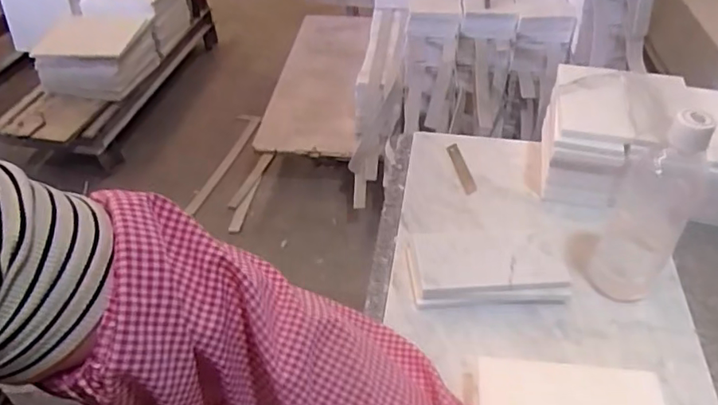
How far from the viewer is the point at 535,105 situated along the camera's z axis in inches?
64.59

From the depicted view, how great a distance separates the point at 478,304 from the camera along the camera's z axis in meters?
0.57

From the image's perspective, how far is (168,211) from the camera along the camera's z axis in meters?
0.28

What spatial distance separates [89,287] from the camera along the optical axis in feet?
0.81

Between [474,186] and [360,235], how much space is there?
45.89 inches

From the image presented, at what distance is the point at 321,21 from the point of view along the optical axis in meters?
2.77

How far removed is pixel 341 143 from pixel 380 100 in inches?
10.42

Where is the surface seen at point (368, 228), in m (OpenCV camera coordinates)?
(0.031, 0.087, 1.842)

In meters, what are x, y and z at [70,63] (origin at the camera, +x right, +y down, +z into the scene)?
(-1.137, -0.547, 2.172)

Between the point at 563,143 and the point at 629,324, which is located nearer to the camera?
the point at 629,324

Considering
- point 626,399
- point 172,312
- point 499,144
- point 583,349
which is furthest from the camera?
point 499,144

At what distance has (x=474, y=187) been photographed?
0.71 m

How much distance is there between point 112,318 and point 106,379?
2.6cm

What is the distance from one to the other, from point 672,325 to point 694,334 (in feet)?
0.07

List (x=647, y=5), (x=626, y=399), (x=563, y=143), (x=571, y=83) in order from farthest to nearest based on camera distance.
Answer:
(x=647, y=5), (x=571, y=83), (x=563, y=143), (x=626, y=399)

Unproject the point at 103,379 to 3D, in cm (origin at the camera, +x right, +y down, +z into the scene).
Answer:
(-11.1, 7.6, 23.9)

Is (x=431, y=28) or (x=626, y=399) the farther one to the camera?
(x=431, y=28)

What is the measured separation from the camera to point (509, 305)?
0.56 metres

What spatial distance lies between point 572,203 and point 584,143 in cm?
8.8

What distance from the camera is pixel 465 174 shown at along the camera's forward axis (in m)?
0.73

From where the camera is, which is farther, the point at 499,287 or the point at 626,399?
the point at 499,287

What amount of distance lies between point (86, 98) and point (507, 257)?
2036mm

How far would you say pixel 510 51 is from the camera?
62.34 inches
